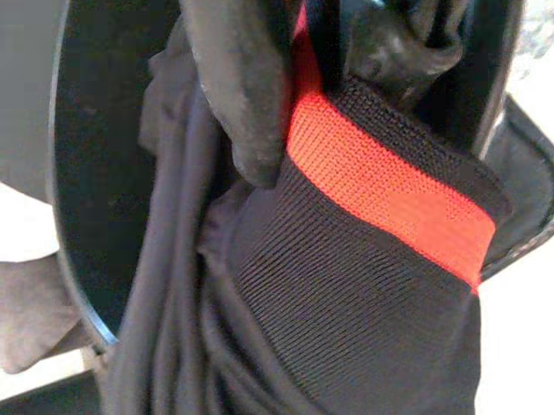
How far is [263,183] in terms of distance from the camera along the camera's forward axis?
0.264ft

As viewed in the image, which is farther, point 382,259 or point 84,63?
point 84,63

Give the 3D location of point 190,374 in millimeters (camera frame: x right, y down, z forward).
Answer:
(-24, 47, 97)

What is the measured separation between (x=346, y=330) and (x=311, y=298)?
0.010 m

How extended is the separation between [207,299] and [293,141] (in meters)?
0.054

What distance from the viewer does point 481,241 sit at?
7.3 cm

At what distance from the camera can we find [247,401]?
0.091 meters

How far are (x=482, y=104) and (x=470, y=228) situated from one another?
3.3 cm

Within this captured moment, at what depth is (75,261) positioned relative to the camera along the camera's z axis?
23.5 centimetres

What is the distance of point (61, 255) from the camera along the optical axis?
236 millimetres

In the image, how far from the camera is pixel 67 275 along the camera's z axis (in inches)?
8.93

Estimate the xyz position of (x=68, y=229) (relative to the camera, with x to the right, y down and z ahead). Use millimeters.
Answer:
(-148, 16, 248)

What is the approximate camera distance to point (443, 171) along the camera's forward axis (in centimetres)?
6.5

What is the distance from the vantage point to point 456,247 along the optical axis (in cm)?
7.1

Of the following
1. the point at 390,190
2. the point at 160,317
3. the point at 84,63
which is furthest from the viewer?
the point at 84,63

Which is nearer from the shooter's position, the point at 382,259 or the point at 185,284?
the point at 382,259
